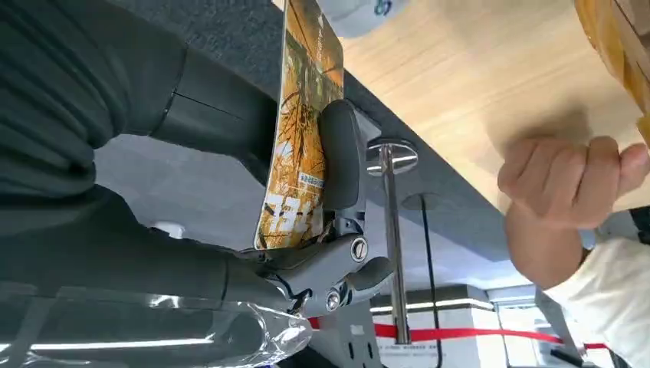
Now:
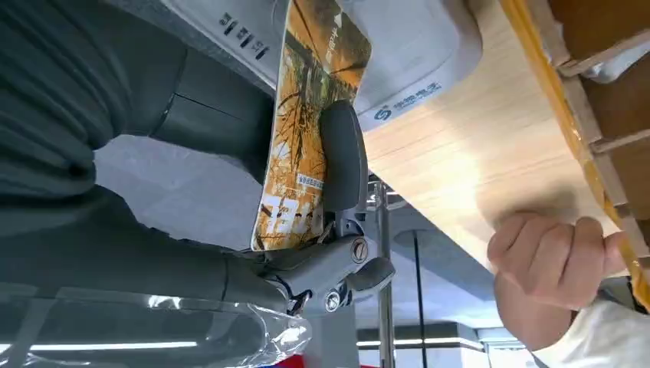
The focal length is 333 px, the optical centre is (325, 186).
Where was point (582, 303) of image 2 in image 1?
[597, 222]
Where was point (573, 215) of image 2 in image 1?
[586, 136]
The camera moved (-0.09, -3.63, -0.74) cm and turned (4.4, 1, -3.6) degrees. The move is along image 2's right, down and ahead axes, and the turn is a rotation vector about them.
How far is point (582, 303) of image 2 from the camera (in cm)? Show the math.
Match in image 1: (597, 222)
Lens distortion: small
Without the rotation = (597, 222) rotated by (-4.4, -1, 3.6) degrees = (587, 264)
Disparity in y = 264 - 303 = -39 px
Pixels from centre = 264 - 186 = 78 px
Depth = (focal length * move down - pixels from centre * move ahead) / disparity = (333 * (-3.63) - 78 * (-0.74)) / (-39) = (-1208.79 - (-57.72)) / (-39) = -1151.07 / (-39) = 29.5 cm
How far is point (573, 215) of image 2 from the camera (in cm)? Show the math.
Match in image 1: (586, 136)
Lens distortion: small
Without the rotation = (586, 136) rotated by (-4.4, -1, 3.6) degrees = (577, 178)
Disparity in y = 178 - 215 = -37 px
Pixels from centre = 178 - 186 = -8 px
Depth = (focal length * move down - pixels from centre * move ahead) / disparity = (333 * (-3.63) - (-8) * (-0.74)) / (-37) = (-1208.79 - 5.92) / (-37) = -1214.71 / (-37) = 32.8 cm
